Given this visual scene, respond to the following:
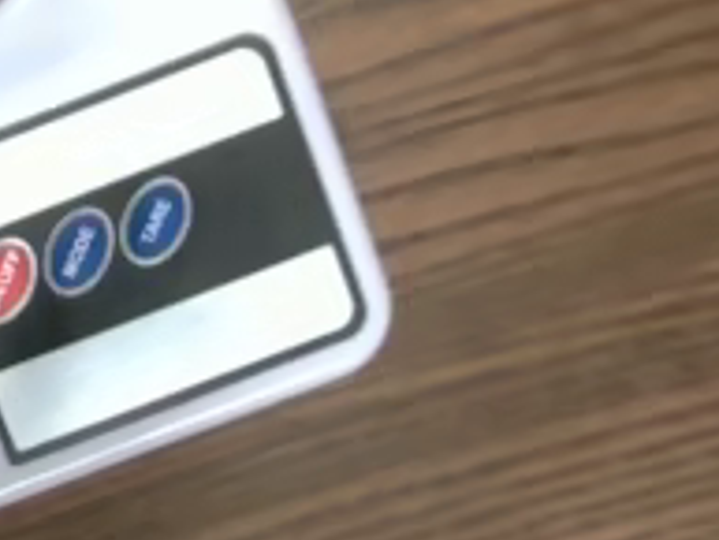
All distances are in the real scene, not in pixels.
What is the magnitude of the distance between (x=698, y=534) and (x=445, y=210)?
0.076 meters

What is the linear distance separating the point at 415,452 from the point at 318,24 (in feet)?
0.270

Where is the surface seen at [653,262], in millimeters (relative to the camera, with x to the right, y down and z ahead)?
(52, -2, 245)

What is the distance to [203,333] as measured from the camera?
0.694 feet

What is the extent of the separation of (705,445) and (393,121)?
8.4 centimetres

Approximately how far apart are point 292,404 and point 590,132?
7.5 centimetres

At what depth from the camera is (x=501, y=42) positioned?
0.782ft

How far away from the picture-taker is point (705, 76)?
0.246 metres

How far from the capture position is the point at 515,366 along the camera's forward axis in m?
0.240

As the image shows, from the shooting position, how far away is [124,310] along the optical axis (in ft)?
0.682

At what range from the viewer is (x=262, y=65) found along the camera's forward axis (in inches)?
8.19

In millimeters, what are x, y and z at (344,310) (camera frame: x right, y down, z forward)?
(-3, 7, 217)

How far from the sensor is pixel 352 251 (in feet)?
0.709

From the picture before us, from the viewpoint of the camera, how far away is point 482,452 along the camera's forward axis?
9.40 inches

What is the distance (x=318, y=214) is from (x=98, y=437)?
55 millimetres

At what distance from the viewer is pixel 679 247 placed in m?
0.246

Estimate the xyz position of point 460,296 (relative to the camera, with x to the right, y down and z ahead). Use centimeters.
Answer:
(1.7, 0.5, 23.7)
